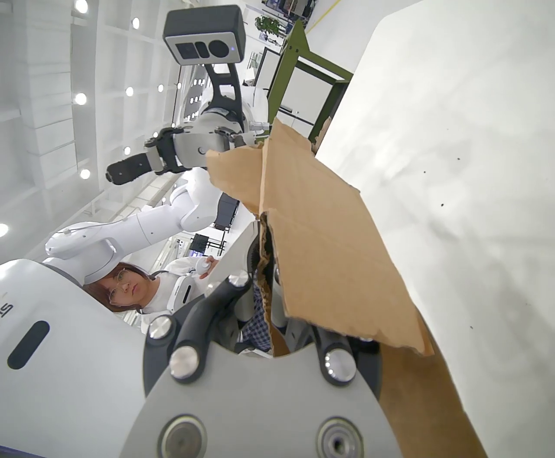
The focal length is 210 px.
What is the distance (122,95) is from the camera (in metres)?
4.16

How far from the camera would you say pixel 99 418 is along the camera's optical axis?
270 millimetres

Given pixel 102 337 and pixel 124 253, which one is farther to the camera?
pixel 124 253

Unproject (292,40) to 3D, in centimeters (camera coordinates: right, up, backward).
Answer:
(8.0, 61.4, -69.3)

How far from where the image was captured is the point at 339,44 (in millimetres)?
2255

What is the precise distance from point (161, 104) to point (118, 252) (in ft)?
21.13

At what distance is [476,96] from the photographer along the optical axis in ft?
0.66

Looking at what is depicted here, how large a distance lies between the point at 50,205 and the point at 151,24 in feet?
13.90

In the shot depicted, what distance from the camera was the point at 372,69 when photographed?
0.43 metres

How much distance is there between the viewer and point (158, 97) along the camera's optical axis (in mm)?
5290

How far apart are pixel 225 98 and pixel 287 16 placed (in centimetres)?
556.1

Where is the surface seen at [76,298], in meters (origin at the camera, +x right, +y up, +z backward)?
(-0.339, -0.143, -0.342)

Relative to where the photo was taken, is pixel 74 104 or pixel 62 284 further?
pixel 74 104

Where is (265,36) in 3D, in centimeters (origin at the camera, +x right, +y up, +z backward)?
(-8.2, 418.0, -460.3)

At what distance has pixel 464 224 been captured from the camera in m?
0.19

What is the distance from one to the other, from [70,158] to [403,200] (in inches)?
203.83

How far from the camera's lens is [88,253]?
0.45 meters

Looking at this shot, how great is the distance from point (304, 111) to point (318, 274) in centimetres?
138.7

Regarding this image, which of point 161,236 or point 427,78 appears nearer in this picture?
point 427,78

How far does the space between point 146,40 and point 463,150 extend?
617.2 cm

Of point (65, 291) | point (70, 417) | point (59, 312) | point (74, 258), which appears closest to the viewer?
point (70, 417)

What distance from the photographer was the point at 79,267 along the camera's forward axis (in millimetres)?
433

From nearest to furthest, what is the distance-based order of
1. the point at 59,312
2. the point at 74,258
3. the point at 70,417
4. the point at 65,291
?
the point at 70,417 < the point at 59,312 < the point at 65,291 < the point at 74,258
